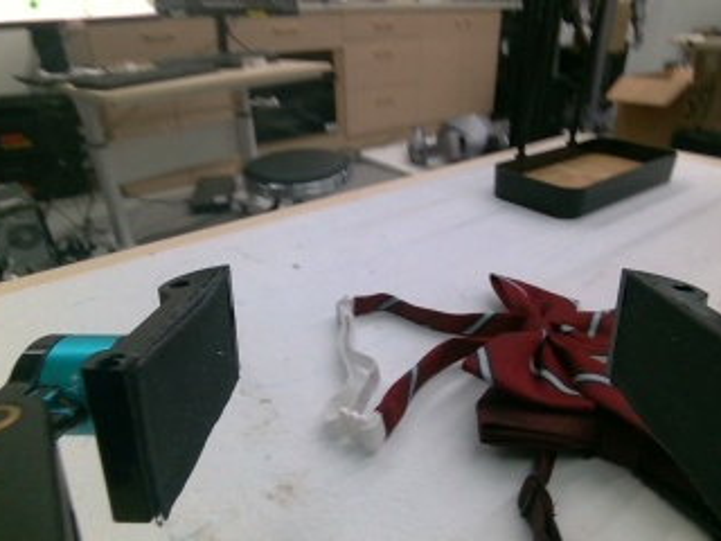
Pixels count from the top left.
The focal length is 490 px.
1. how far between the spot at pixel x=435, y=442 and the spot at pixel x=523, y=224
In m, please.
0.264
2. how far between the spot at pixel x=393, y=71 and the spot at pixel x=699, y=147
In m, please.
1.685
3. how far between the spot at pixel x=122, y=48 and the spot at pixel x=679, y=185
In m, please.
2.320
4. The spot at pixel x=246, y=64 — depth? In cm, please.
167.9
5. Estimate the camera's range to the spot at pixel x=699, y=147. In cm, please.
185.8
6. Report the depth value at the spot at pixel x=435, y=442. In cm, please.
21.8
